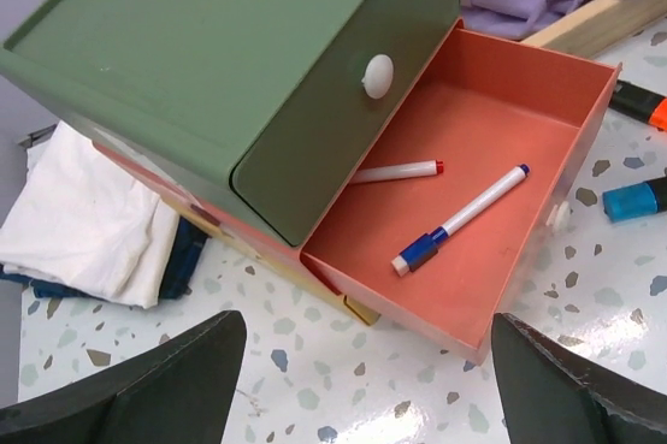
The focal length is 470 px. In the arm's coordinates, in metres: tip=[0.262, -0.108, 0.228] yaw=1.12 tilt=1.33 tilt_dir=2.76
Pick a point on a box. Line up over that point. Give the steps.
Box: pixel (488, 105)
Spot straight below the gripper: (456, 415)
Offset right in the picture ≈ 0.048 m
Offset up in the picture ≈ 0.204 m
Picture right, in the arm's axes = (cos(yaw), sin(yaw)) = (cos(1.12), sin(1.12)) = (0.436, 0.900)
Picture up, in the arm's axes = (-sin(yaw), cos(yaw)) = (-0.900, 0.436)
Move = offset right × picture right + offset up × picture up = 0.048 × (0.436, 0.900) + 0.204 × (-0.900, 0.436) = (-0.163, 0.132) m
Target = tip + move = (0.262, -0.108) + (-0.163, 0.132) = (0.099, 0.024) m
Length of the move = √((-0.163)² + 0.132²) = 0.210 m
Lined up to begin with (within 0.02 m)? 0.210 ≥ 0.02, so no
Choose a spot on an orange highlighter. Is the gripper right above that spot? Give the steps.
Orange highlighter: pixel (665, 113)
Spot straight below the gripper: (456, 415)
Offset right in the picture ≈ 0.189 m
Offset up in the picture ≈ 0.225 m
Picture right, in the arm's axes = (cos(yaw), sin(yaw)) = (cos(1.12), sin(1.12)) = (0.436, 0.900)
Picture up, in the arm's axes = (-sin(yaw), cos(yaw)) = (-0.900, 0.436)
Move = offset right × picture right + offset up × picture up = 0.189 × (0.436, 0.900) + 0.225 × (-0.900, 0.436) = (-0.120, 0.268) m
Target = tip + move = (0.262, -0.108) + (-0.120, 0.268) = (0.142, 0.160) m
Length of the move = √((-0.120)² + 0.268²) = 0.294 m
Lined up (within 0.02 m)? 0.294 ≥ 0.02, so no
